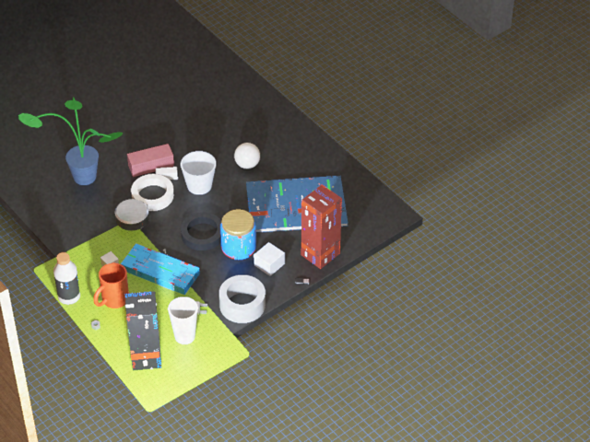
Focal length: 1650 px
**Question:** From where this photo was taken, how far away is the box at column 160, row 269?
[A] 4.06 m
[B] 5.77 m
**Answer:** A

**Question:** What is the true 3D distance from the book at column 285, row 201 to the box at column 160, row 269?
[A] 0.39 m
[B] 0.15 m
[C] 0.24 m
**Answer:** A

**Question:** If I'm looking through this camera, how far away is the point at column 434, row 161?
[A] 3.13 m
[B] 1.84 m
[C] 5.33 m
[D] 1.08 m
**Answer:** C

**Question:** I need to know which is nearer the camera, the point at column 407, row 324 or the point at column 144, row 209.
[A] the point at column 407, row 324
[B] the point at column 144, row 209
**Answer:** B

